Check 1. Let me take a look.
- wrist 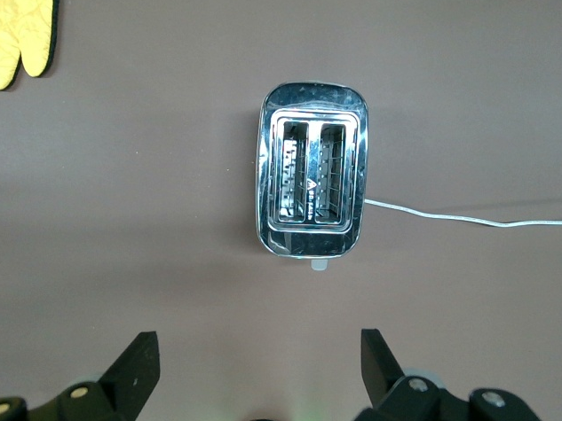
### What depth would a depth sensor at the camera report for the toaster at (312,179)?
The picture puts the toaster at (312,179) at a depth of 48.3 centimetres.

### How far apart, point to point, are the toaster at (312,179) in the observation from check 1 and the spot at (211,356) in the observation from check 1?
The estimated distance from the spot at (211,356) in the observation from check 1 to the toaster at (312,179) in the observation from check 1 is 44.8 centimetres.

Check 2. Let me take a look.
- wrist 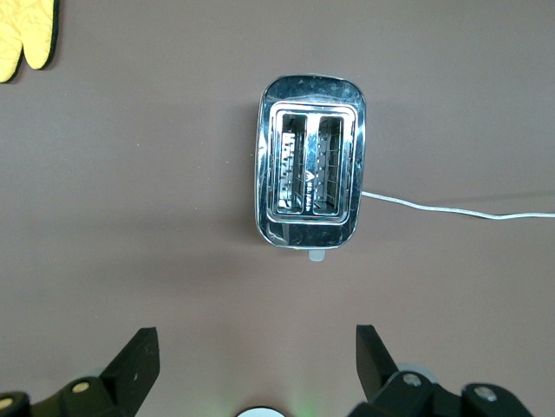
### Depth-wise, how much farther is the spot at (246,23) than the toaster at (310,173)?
Seen from the camera, the spot at (246,23) lies further off than the toaster at (310,173) by about 13.4 centimetres.

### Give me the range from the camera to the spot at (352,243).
The spot at (352,243) is at a depth of 68.3 centimetres.

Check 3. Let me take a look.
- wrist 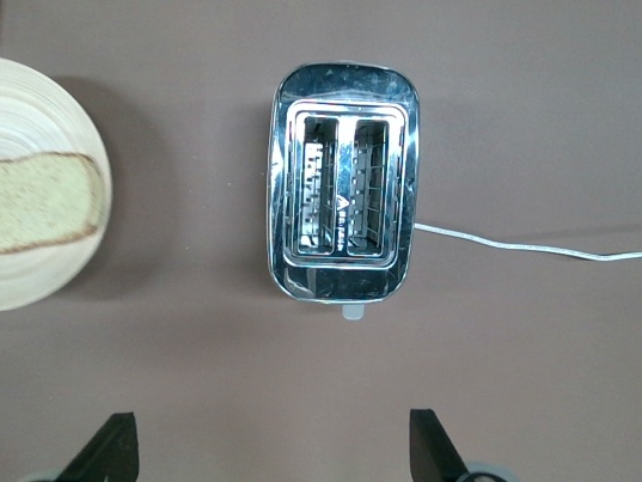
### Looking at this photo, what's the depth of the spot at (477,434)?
The z-distance from the camera to the spot at (477,434) is 72.4 centimetres.

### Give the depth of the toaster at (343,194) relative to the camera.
The distance between the lens and the toaster at (343,194) is 48.0 centimetres.

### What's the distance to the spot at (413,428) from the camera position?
In this image, the depth of the spot at (413,428) is roughly 14.5 centimetres.

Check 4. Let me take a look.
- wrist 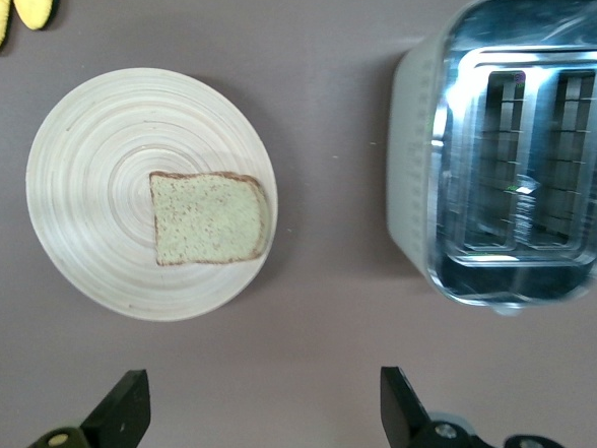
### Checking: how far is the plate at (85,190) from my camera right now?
Along the camera's viewing axis, the plate at (85,190) is 48.0 centimetres out.

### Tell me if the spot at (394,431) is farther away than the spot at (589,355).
no

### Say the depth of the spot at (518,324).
Relative to the camera, the spot at (518,324) sits at a depth of 53.5 centimetres.

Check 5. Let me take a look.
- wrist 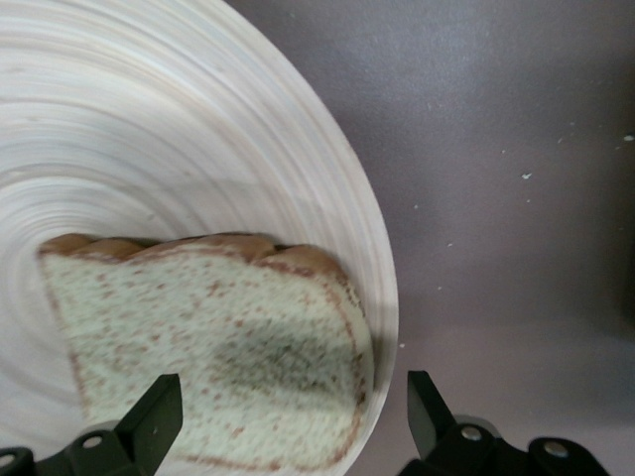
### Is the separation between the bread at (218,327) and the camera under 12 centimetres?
no

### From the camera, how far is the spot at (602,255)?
The depth of the spot at (602,255) is 19.6 centimetres.

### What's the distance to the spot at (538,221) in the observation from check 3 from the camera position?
Relative to the camera, the spot at (538,221) in the observation from check 3 sits at a depth of 68.7 centimetres.

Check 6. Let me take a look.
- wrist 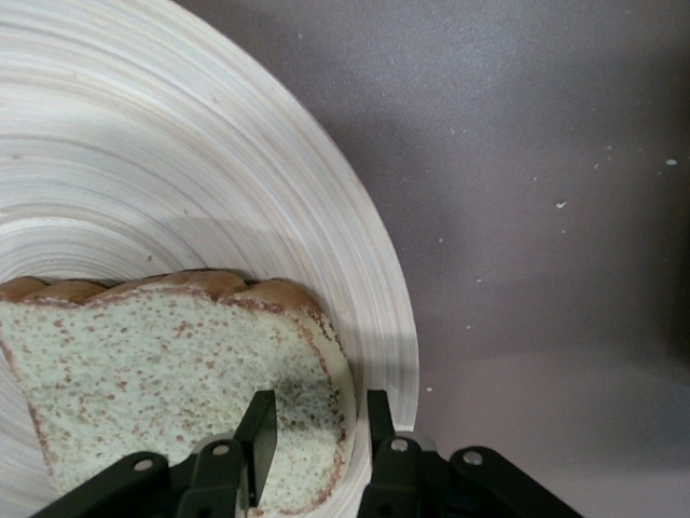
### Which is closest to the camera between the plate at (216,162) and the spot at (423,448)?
Looking at the plate at (216,162) and the spot at (423,448), the camera sits closer to the spot at (423,448).

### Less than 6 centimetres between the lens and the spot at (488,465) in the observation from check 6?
no

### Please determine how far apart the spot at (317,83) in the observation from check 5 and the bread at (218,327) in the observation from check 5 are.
Between the spot at (317,83) in the observation from check 5 and the bread at (218,327) in the observation from check 5, the distance is 11.5 centimetres.

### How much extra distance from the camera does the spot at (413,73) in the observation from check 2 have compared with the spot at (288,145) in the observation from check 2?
Taking the spot at (288,145) in the observation from check 2 as the reference, the spot at (413,73) in the observation from check 2 is farther away by 11.8 centimetres.

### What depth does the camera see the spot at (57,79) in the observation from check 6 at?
Looking through the camera, the spot at (57,79) in the observation from check 6 is about 14.0 centimetres away.

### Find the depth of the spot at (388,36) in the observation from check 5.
The distance from the camera to the spot at (388,36) in the observation from check 5 is 16.2 centimetres.

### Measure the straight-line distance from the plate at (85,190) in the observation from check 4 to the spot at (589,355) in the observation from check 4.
In the real scene, the plate at (85,190) in the observation from check 4 and the spot at (589,355) in the observation from check 4 are separated by 70.7 centimetres, point to point.

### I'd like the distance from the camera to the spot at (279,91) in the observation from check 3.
The depth of the spot at (279,91) in the observation from check 3 is 46.4 centimetres.

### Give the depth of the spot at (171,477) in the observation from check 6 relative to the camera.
In camera coordinates, the spot at (171,477) in the observation from check 6 has a depth of 11.1 centimetres.

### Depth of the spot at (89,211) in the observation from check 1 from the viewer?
The z-distance from the camera to the spot at (89,211) in the observation from check 1 is 65.0 centimetres.

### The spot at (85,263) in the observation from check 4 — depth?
The spot at (85,263) in the observation from check 4 sits 49.1 centimetres from the camera.

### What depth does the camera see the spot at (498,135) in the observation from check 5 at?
Measured from the camera, the spot at (498,135) in the observation from check 5 is 17.6 centimetres away.

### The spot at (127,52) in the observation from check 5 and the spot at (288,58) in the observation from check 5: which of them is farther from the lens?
Ranking the spot at (127,52) in the observation from check 5 and the spot at (288,58) in the observation from check 5 by depth, the farther comes out as the spot at (288,58) in the observation from check 5.

